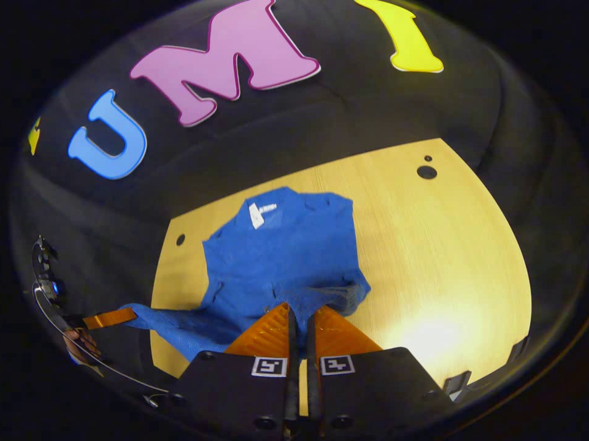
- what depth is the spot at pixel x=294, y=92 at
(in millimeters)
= 326
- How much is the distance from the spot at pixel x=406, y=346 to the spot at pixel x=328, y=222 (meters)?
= 0.336
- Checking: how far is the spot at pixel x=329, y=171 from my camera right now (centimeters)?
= 54.5
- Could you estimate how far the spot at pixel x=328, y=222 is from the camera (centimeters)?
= 43.6
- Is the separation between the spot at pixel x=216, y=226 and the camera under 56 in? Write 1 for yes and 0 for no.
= 1
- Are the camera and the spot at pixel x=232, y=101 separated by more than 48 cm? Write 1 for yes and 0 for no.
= 0
